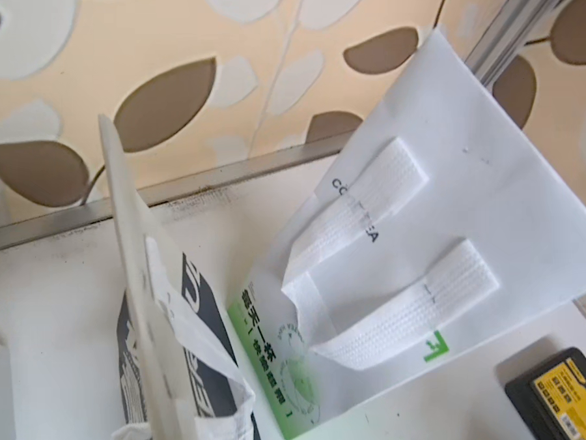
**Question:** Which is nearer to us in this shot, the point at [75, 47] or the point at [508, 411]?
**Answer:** The point at [75, 47].

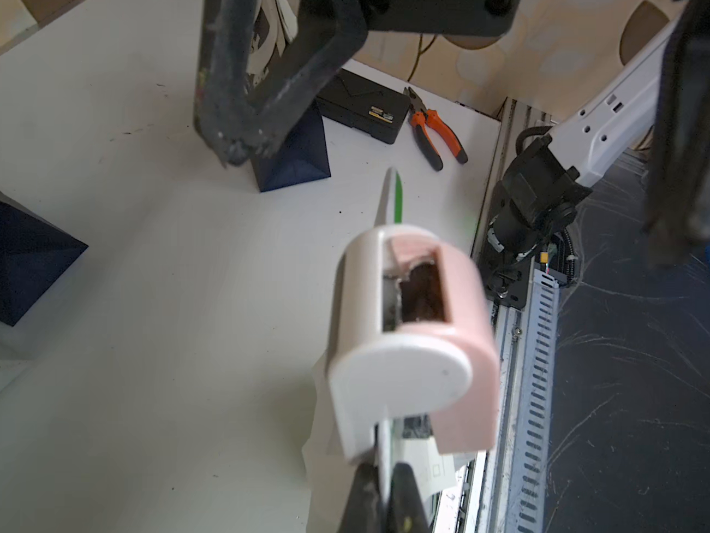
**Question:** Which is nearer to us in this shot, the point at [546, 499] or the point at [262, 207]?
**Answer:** The point at [546, 499].

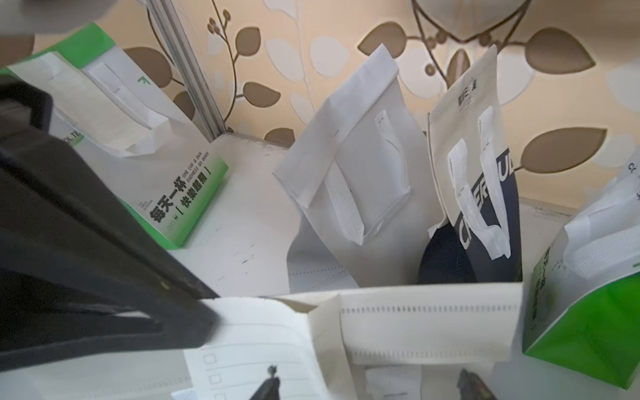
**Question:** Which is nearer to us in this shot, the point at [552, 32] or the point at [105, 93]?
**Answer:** The point at [552, 32].

